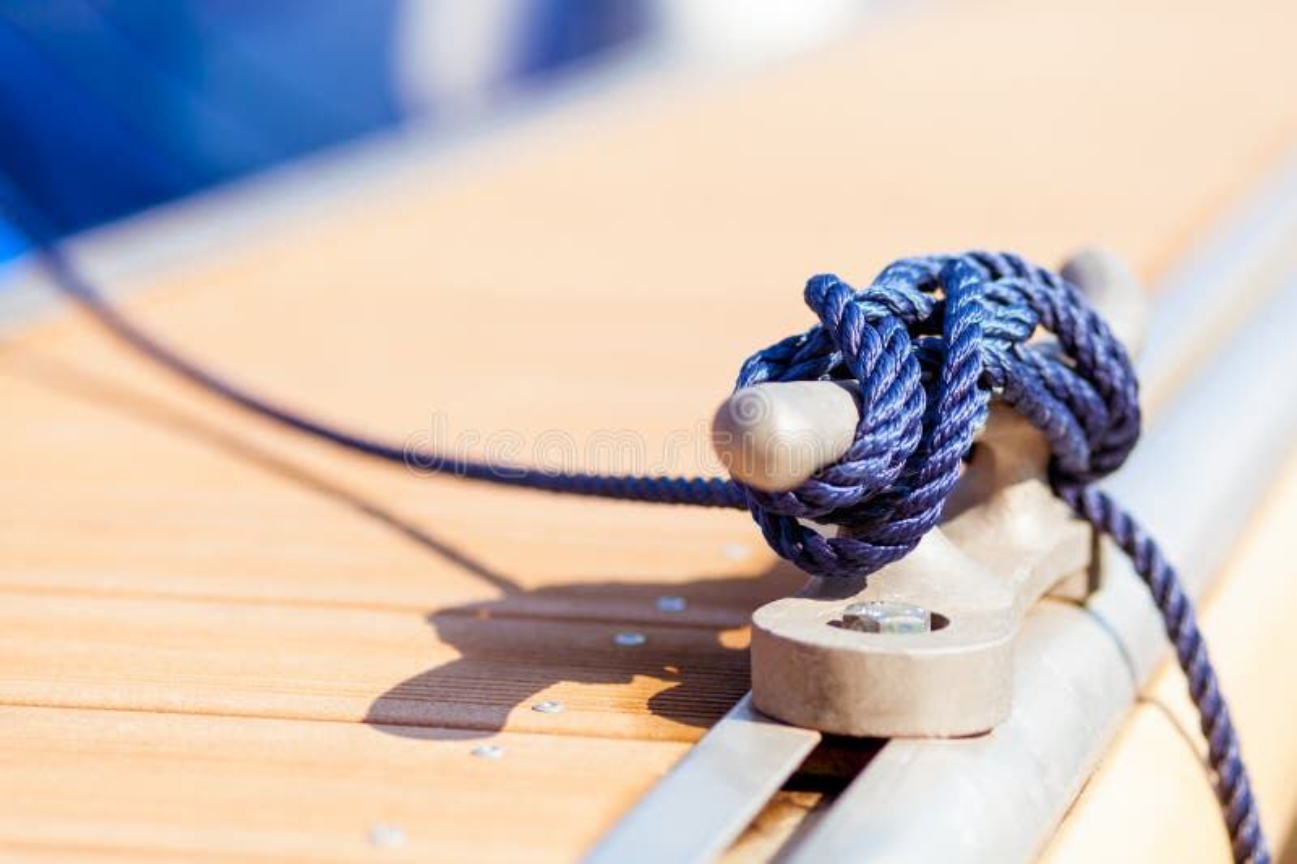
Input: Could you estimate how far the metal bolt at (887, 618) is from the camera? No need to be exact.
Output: around 661 millimetres
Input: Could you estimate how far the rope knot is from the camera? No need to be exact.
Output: around 661 millimetres
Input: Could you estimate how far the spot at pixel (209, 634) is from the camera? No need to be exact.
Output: around 780 millimetres
